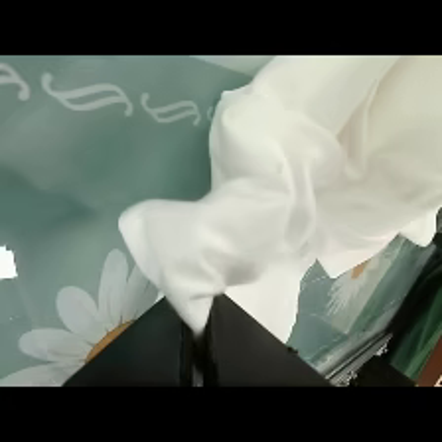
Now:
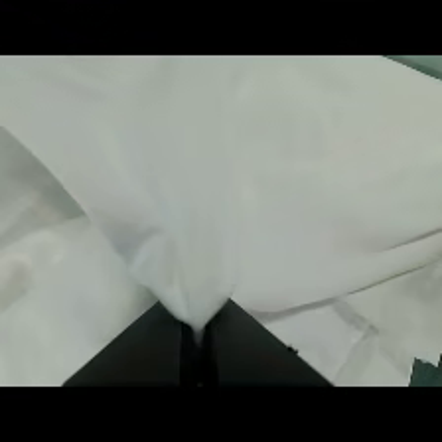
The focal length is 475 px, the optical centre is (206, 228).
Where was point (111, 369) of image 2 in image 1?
on the gripper
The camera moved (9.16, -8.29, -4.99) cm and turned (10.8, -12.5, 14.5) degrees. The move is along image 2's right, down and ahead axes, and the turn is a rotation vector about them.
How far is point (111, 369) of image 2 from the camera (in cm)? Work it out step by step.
Same point in image 1: it moves with the camera, so can't triangulate
Depth ≈ 11.5 cm
